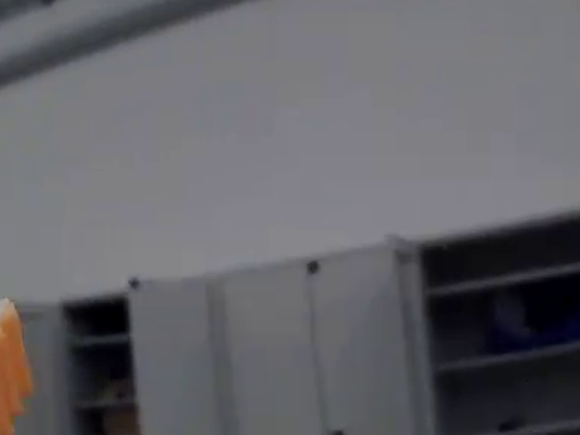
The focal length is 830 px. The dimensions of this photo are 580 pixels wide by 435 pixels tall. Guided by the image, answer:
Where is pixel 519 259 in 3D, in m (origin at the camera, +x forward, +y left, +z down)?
(3.772, -1.083, 0.201)

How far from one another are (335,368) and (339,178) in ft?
3.427

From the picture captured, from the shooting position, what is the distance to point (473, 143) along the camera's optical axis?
4033 mm

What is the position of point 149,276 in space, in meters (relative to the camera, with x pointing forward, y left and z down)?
(4.536, 0.783, 0.333)

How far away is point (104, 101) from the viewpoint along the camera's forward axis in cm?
492.9

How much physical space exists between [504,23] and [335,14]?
95.7cm

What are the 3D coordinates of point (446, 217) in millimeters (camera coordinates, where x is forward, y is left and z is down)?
(4009, -770, 2)

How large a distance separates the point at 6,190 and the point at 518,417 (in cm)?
343.0

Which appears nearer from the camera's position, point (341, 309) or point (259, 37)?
point (341, 309)

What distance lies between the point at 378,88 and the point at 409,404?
5.540ft

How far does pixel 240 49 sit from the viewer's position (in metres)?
4.642

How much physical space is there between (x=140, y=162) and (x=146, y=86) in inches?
18.71

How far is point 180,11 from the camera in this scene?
4858 mm

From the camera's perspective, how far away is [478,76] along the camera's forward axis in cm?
409.1

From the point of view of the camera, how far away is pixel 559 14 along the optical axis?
157.13 inches

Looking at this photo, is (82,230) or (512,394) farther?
(82,230)

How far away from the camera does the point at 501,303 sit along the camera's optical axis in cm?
370.5

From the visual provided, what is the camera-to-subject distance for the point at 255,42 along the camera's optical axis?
15.154ft

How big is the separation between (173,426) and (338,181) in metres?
1.516

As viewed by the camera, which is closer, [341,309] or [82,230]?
[341,309]

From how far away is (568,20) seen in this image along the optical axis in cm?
396.6
